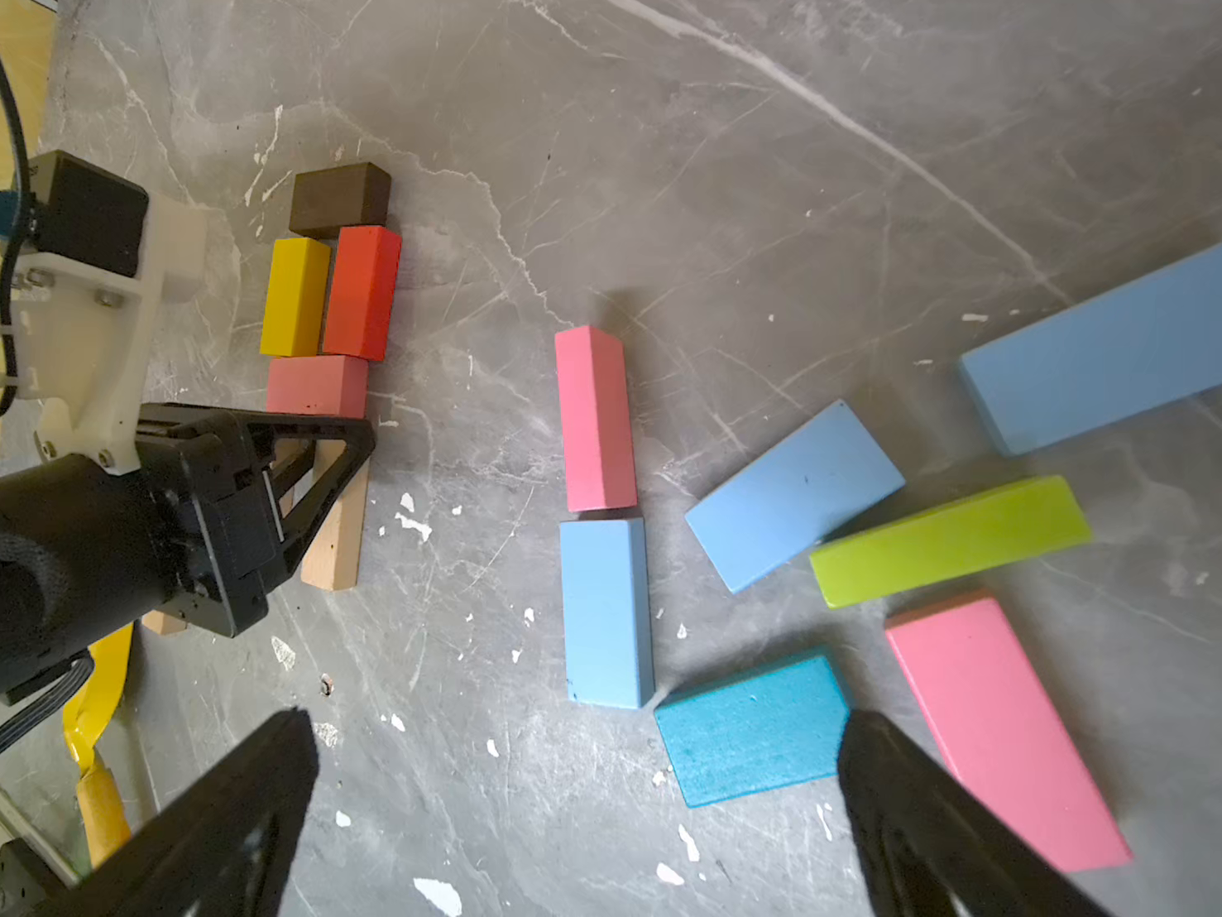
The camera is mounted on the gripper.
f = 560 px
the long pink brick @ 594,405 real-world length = 0.059 m
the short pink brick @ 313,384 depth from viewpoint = 0.285 m
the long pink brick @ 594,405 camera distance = 0.193 m
